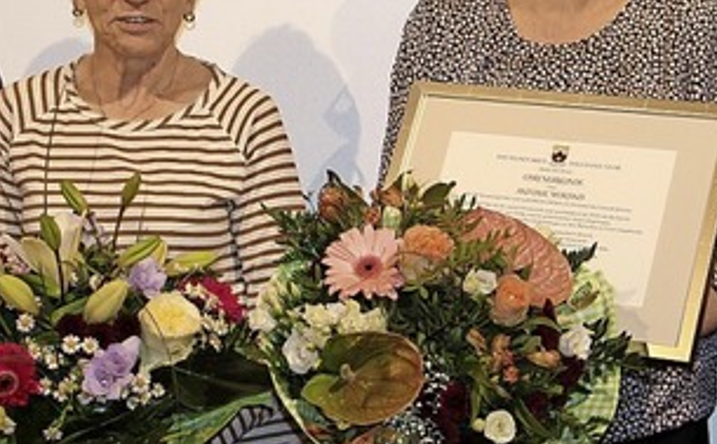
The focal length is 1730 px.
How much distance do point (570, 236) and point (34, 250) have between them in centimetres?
85

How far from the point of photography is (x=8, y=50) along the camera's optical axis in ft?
13.9

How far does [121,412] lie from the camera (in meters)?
2.57

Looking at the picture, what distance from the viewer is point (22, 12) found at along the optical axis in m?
4.21

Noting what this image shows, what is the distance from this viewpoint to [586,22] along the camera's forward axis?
300 cm

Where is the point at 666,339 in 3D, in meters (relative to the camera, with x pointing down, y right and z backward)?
(0.18, 0.48, -2.72)

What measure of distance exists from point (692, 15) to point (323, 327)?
955mm

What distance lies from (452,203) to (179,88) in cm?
61

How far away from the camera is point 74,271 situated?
2.59 metres

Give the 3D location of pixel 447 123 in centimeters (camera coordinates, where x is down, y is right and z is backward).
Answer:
(-17, 15, -293)

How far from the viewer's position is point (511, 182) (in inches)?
112

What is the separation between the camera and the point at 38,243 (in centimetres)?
259

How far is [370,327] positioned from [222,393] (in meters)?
0.34

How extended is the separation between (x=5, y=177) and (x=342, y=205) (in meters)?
0.75

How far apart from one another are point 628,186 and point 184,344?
0.78m

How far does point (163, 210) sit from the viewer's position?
9.40 feet

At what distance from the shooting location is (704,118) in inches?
111

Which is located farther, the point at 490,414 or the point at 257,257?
the point at 257,257

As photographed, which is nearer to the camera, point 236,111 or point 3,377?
point 3,377

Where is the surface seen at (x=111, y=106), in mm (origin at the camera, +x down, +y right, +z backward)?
(-199, -427, -2984)

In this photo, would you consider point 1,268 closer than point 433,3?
Yes
